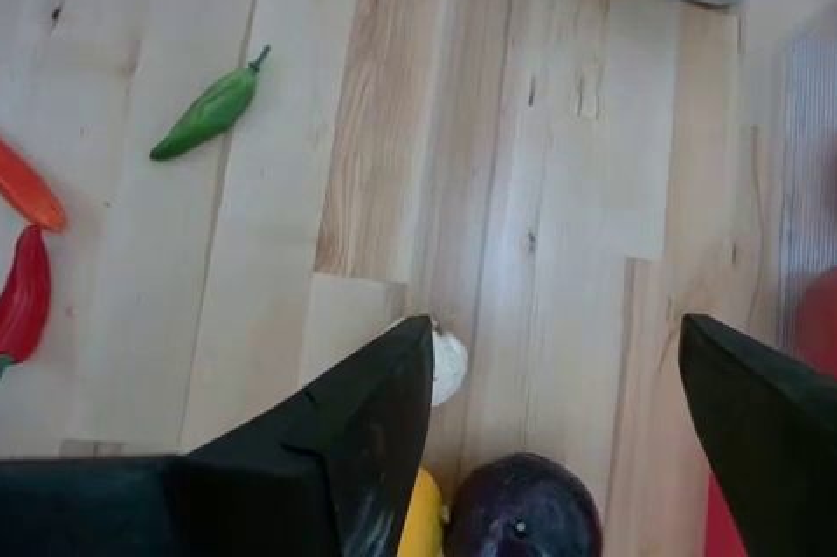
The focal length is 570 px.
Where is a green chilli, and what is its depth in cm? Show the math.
Position in the image: (212, 114)
Edge pixels: (167, 159), (261, 65)
Size in the image = √((261 - 167)² + (159 - 65)²) = 133 px
Real size ≈ 5.8 cm
Distance = focal length × real size / size in the image = 570 × 5.8 / 133 = 24.9 cm
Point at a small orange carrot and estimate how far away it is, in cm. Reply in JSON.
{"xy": [18, 182], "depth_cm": 22.5}
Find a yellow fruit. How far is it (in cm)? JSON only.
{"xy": [425, 514], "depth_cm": 22.6}
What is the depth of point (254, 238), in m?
0.253
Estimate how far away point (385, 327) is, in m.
0.264
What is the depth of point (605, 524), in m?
0.281
